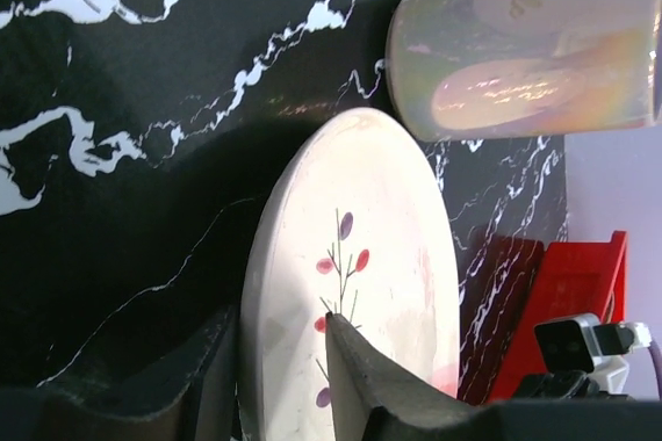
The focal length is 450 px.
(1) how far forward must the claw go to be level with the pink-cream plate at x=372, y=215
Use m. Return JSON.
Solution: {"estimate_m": 0.083}
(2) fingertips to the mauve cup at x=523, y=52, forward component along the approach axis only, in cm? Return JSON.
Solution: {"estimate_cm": 11.4}
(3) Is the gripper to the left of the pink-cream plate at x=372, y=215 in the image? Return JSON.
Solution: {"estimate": true}
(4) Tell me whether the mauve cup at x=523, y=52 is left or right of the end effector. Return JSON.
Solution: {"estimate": "right"}
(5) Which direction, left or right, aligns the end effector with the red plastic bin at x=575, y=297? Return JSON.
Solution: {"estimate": "right"}
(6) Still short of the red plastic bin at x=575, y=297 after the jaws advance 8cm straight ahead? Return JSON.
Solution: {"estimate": true}
